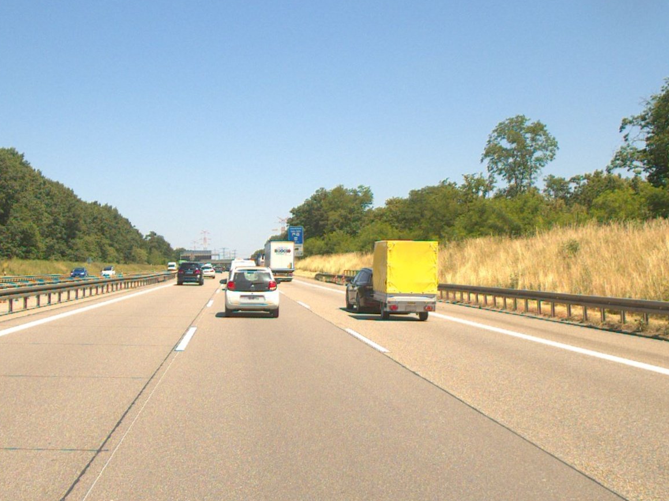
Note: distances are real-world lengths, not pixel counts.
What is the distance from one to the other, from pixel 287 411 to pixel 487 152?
6936 cm

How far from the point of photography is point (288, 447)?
313 inches

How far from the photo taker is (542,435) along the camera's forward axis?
8823 mm

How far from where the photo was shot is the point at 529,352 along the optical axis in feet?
57.9

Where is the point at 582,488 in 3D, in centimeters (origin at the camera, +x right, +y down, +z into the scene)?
(172, 158, 664)

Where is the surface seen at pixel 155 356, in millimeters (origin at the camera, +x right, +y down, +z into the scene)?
(-3005, 1702, 15459)

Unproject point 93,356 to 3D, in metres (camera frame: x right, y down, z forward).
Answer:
(-4.03, 1.70, 15.30)

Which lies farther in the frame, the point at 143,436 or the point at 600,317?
the point at 600,317

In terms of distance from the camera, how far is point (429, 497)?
621 centimetres

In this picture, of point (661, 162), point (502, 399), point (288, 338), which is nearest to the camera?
point (502, 399)

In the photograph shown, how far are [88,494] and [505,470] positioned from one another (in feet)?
10.3

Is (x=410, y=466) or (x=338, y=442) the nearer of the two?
(x=410, y=466)

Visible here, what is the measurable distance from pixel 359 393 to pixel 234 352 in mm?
5393

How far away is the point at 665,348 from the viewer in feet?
63.2

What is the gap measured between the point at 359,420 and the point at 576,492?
10.4 feet

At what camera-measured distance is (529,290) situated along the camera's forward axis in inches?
1492

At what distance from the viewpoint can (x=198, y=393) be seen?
11.2 m

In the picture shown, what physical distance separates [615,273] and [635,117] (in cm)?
5365

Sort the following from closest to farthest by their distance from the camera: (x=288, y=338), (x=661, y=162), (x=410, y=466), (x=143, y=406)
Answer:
(x=410, y=466) → (x=143, y=406) → (x=288, y=338) → (x=661, y=162)

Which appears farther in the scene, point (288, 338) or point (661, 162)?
point (661, 162)

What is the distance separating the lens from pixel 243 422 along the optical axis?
917 centimetres

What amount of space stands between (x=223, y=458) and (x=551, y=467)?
8.44ft

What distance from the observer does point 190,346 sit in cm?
1769
